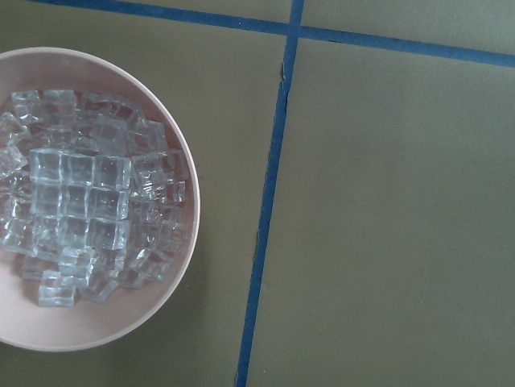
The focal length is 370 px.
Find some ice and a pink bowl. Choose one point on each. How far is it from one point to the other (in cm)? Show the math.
Ice: at (56, 293), depth ≈ 29.3 cm
Pink bowl: at (29, 326), depth ≈ 27.2 cm
Offset across the image ≈ 2.0 cm
Depth offset = 29.3 - 27.2 = 2.1 cm
Straight-line distance = sqrt(offset across the image^2 + depth offset^2) = sqrt(2.0^2 + 2.1^2) = 2.9 cm
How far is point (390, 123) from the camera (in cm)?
32.9
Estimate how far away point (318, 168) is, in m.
0.33
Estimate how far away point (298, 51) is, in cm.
32.6
